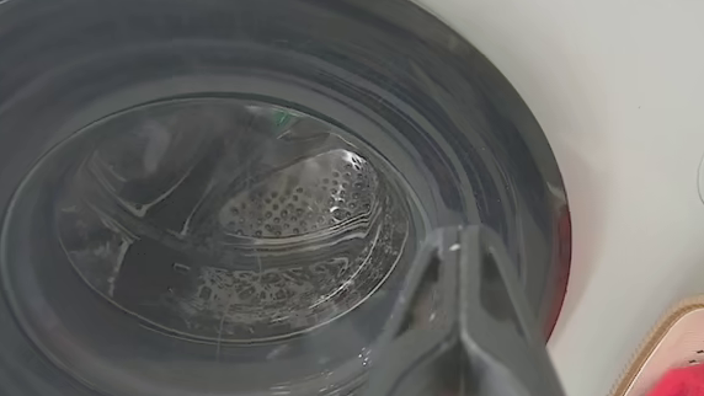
In this picture, how far from the camera is pixel <563, 111> (centimeters)? Roughly is fine. Say it as you would aloud.
=> Forty-six centimetres
From pixel <634, 207>, how far is pixel <563, 111> (centimeters)? Roughly is fine. Say it as you would aloud.
=> Twelve centimetres
How far is it from pixel <692, 271> over to pixel <156, 134> (centimeters)? Roughly is fine. Say it as you would aloud.
=> Forty-seven centimetres
Range to pixel <692, 271> (centimeters)? Roughly is fine. Say it as you would aloud.
=> Fifty-two centimetres
